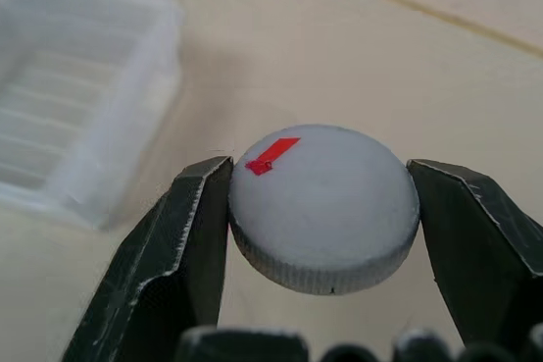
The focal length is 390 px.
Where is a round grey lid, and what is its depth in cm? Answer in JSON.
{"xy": [326, 214], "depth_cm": 8.4}
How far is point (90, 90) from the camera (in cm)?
18.9
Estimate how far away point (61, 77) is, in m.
0.193
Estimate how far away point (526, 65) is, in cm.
21.9
